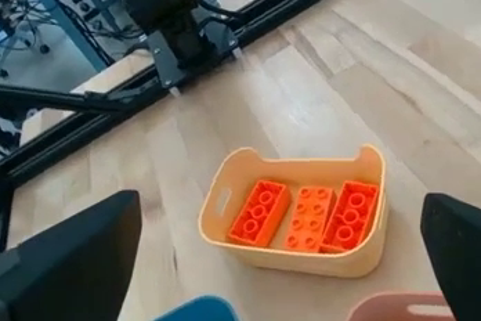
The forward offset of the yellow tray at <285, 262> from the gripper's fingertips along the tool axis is 199 millimeters.
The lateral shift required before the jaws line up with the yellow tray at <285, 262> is 23 millimeters right.
